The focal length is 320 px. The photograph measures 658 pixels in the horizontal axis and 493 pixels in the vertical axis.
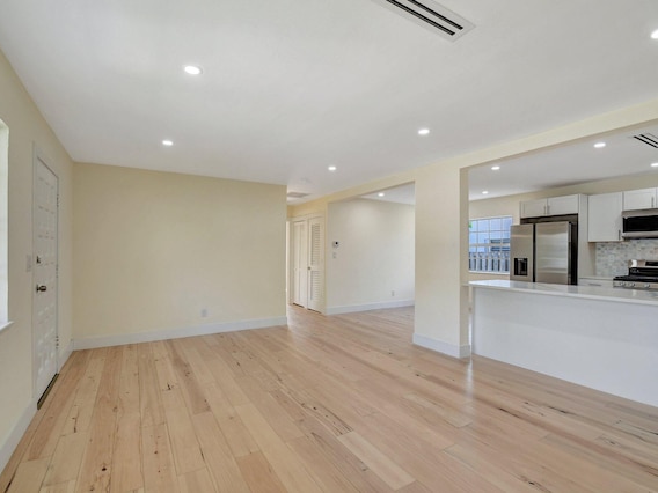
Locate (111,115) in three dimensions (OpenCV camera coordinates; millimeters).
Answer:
(-1965, -1190, 2836)

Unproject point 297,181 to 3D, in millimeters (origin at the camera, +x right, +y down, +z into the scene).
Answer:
(-547, -1124, 5426)

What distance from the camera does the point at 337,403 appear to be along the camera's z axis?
280cm

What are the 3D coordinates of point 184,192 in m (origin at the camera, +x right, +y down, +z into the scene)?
(-2.27, -0.85, 4.96)

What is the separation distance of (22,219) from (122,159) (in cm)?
213

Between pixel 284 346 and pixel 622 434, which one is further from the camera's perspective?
pixel 284 346

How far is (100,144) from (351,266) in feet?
16.1

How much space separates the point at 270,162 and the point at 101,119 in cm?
192

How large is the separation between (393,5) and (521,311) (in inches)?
140

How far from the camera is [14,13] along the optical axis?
1606 mm

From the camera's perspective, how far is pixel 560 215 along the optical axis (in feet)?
18.3

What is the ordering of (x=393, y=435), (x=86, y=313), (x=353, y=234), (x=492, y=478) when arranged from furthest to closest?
(x=353, y=234) > (x=86, y=313) > (x=393, y=435) > (x=492, y=478)

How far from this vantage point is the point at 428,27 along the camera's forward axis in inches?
67.2

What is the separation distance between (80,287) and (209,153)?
258cm

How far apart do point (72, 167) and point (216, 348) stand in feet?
10.3

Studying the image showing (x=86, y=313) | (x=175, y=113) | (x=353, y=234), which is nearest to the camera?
(x=175, y=113)

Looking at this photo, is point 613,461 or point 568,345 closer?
point 613,461

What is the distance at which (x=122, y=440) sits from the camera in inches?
87.8

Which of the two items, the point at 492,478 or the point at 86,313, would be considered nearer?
the point at 492,478

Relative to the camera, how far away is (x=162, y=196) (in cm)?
480

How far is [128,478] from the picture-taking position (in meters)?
1.85

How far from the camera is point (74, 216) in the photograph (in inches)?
168

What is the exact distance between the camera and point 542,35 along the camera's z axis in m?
1.77
